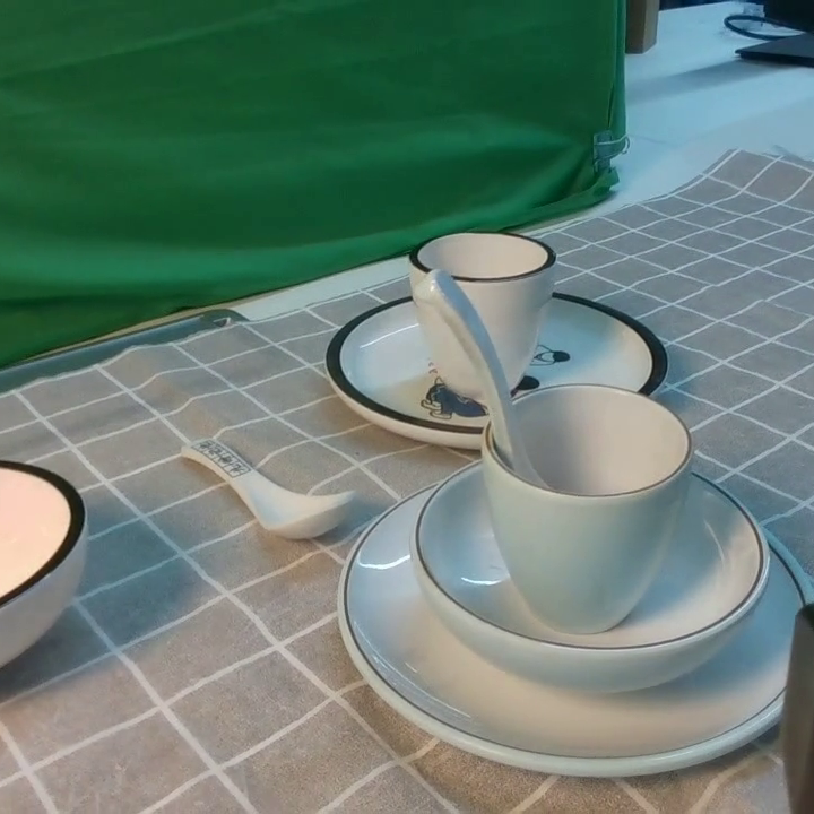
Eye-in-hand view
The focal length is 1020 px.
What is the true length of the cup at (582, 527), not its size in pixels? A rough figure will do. Tip to tip, the cup at (582, 527) measures about 9 cm.
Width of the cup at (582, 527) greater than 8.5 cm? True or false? False
